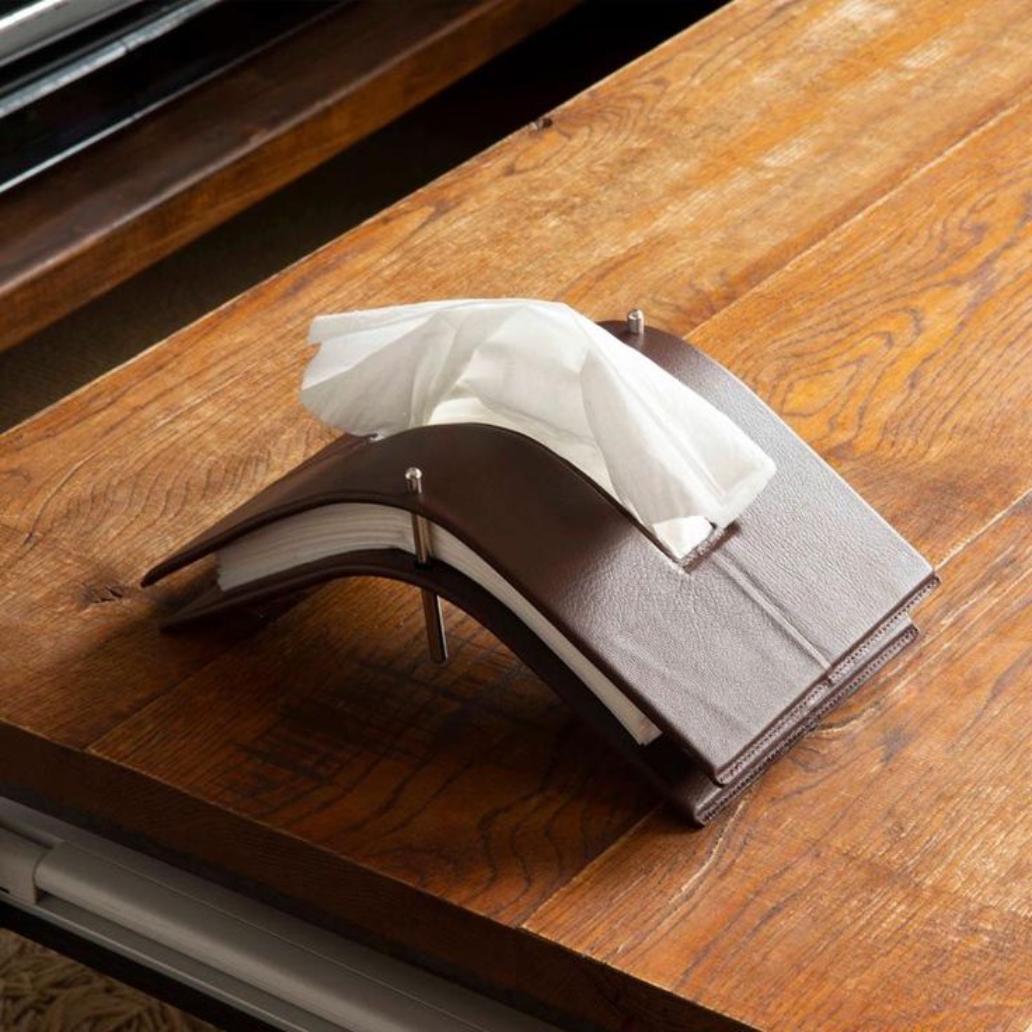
As the crow flies, the metal pin @ (x=422, y=560) to the brown leather cover @ (x=627, y=593) is seven centimetres.
The estimated depth of the brown leather cover from the camera is eighty-nine centimetres.
Measured from the camera, the closer of point (x=606, y=264) and point (x=743, y=404) is point (x=743, y=404).
